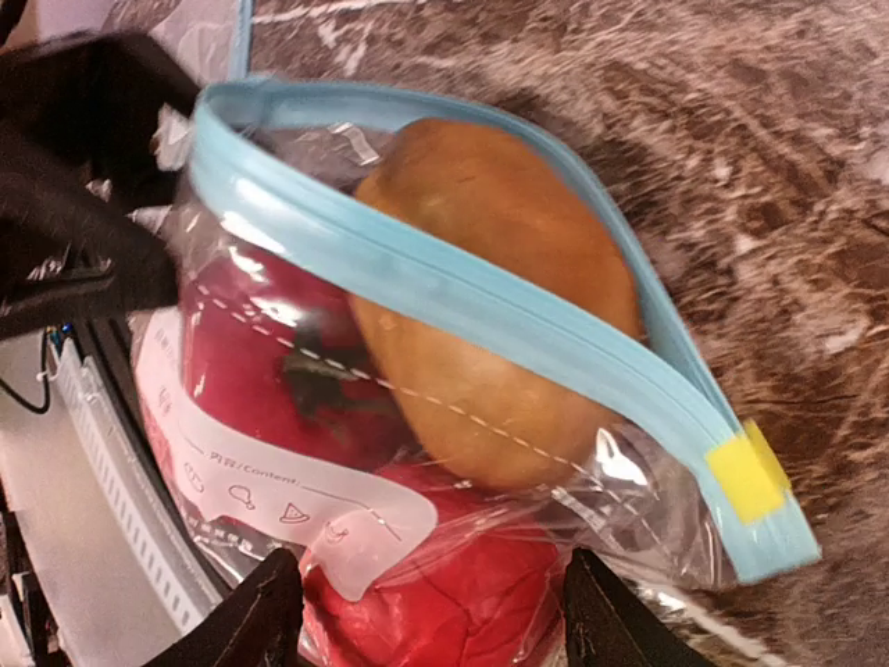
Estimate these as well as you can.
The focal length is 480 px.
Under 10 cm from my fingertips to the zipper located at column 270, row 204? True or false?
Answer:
True
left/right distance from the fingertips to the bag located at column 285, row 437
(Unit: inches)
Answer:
Left by 1.1 in
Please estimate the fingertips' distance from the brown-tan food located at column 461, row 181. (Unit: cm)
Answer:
Approx. 8.2 cm
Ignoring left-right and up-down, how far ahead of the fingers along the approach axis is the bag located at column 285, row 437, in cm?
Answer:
Approx. 0.7 cm
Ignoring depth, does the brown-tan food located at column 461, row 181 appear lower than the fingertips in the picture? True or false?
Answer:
False
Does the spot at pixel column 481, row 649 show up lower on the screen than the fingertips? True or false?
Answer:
True
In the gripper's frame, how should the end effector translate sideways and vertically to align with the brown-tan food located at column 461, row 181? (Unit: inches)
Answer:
Right by 0.2 in, up by 3.0 in
